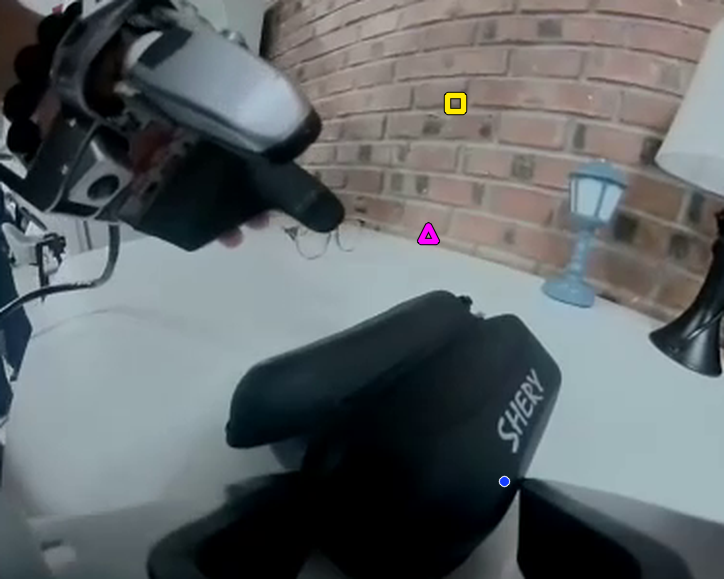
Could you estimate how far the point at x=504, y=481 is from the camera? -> I'd estimate 0.085 m.
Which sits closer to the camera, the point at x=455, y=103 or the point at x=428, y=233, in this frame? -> The point at x=455, y=103, it seems.
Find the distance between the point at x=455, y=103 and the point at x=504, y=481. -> It's about 0.585 m.
